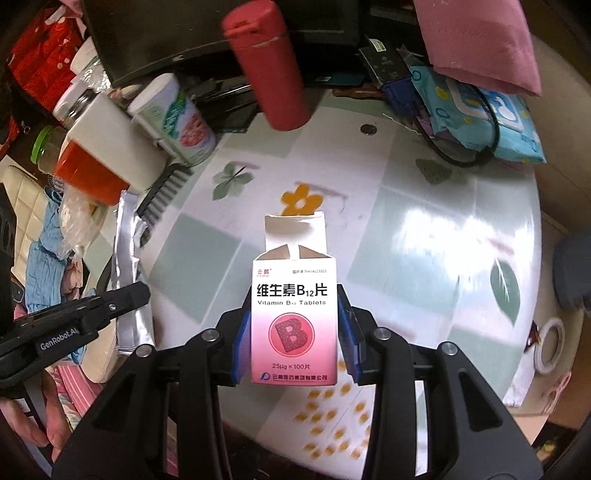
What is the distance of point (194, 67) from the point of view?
0.295 meters

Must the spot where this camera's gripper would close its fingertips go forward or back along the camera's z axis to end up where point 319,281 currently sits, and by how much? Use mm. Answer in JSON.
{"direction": "back", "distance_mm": 33}

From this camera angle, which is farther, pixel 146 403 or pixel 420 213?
pixel 420 213

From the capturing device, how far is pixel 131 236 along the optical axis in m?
0.155

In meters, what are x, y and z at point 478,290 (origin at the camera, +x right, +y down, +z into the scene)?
(0.158, 0.046, 0.146)

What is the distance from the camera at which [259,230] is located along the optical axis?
217 mm

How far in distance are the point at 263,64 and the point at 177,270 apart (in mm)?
230

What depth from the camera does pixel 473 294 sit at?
14.7cm

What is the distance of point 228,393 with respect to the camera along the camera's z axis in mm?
163

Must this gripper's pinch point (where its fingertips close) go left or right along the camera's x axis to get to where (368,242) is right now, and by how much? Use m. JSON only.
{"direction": "right", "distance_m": 0.060}

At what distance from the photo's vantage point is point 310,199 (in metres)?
0.216

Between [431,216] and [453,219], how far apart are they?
23mm

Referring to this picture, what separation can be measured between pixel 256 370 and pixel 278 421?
0.367 ft

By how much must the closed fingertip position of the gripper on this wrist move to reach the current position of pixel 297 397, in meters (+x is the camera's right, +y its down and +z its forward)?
(0.000, 0.093, 0.023)

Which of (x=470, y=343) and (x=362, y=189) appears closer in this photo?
(x=470, y=343)

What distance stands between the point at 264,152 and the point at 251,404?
262 millimetres

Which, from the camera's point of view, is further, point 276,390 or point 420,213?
point 420,213

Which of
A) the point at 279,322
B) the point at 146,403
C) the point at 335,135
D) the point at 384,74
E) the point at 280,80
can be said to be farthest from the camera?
the point at 335,135

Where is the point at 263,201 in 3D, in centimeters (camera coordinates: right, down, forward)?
(-3.2, -3.7, 22.8)

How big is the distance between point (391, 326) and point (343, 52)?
0.298 meters

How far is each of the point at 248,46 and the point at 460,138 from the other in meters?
0.214

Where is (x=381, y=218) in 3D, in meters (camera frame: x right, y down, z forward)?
(0.076, -0.017, 0.192)

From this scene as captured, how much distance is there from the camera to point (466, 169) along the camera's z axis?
0.612 feet

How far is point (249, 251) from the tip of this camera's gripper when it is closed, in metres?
0.097

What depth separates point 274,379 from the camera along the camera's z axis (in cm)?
8.5

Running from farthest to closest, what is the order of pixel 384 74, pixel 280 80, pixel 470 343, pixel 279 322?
pixel 280 80, pixel 384 74, pixel 470 343, pixel 279 322

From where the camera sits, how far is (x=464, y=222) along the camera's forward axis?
170 mm
